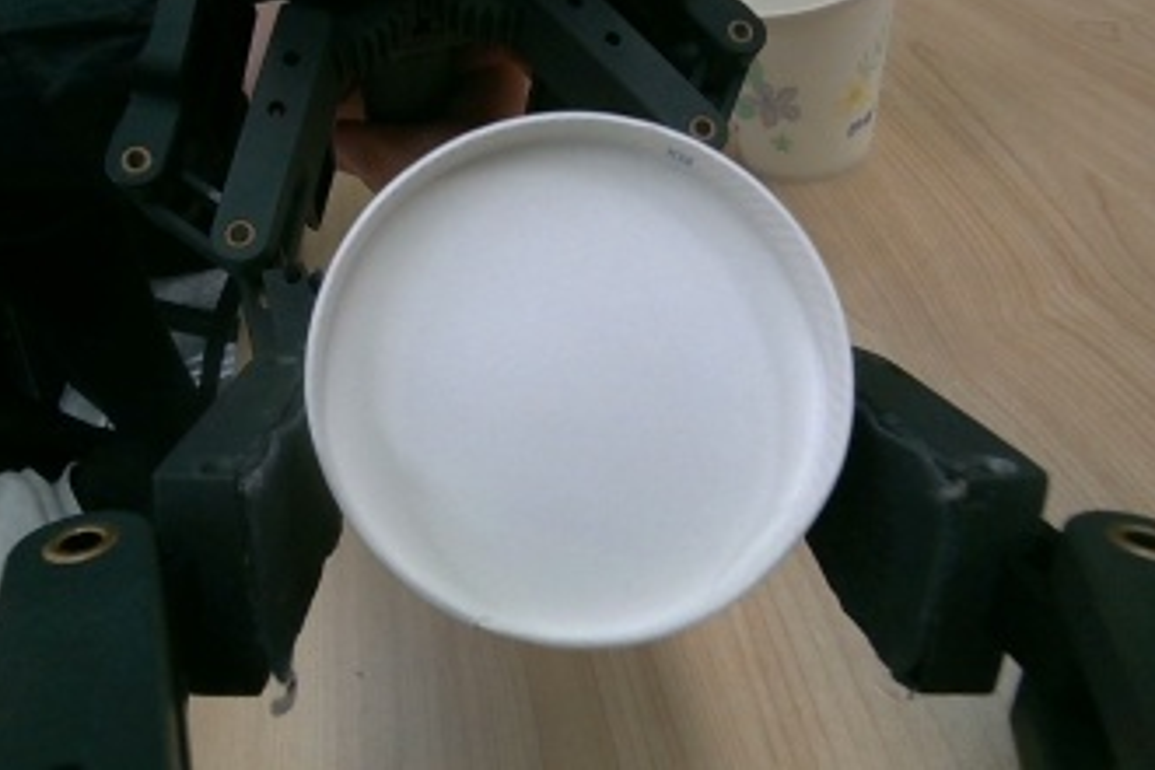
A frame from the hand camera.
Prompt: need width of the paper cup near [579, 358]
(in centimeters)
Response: 5.2cm

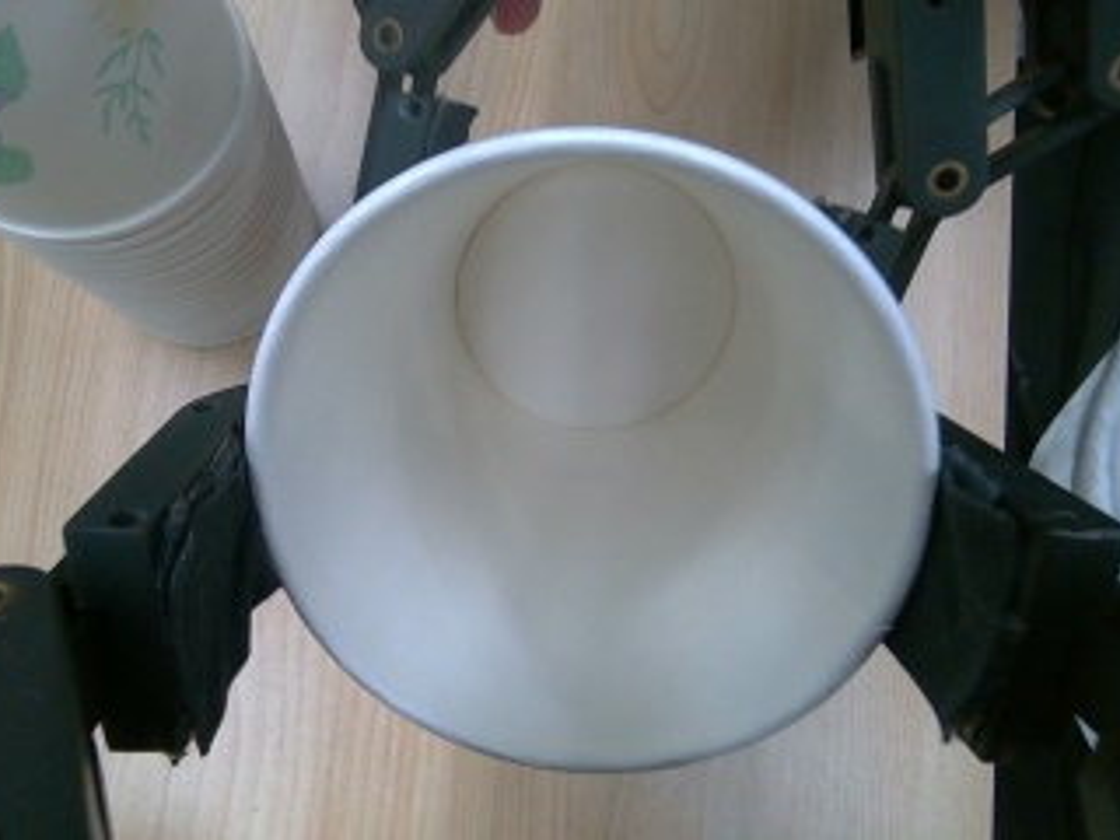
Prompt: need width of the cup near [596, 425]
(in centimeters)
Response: 7.1cm

